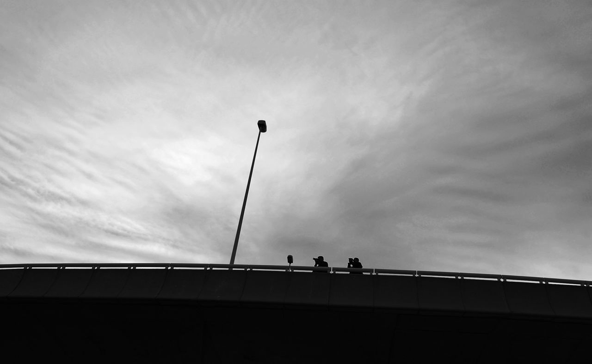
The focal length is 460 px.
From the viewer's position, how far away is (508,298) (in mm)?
22156

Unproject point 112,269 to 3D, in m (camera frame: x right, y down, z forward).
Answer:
(-9.82, 4.71, 24.72)

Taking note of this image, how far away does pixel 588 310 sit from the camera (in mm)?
21797

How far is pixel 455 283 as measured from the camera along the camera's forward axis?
2277 cm

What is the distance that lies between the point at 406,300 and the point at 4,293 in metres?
21.2

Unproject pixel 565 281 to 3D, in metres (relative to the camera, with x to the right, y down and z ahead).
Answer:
(12.57, 4.65, 21.58)

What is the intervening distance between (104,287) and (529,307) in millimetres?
21225

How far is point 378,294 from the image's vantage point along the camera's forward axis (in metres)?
22.5

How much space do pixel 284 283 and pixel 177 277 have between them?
18.3 feet

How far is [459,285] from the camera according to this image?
2272cm

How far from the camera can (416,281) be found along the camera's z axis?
2288 centimetres

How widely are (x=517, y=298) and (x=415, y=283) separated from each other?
4.77 m

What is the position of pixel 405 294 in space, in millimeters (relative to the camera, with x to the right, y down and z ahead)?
(5338, 5496, 22484)

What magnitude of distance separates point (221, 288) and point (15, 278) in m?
11.7

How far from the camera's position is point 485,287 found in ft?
73.9

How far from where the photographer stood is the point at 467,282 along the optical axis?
22.8 m

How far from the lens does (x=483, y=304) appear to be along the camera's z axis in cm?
2208

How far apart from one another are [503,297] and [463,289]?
6.09 feet
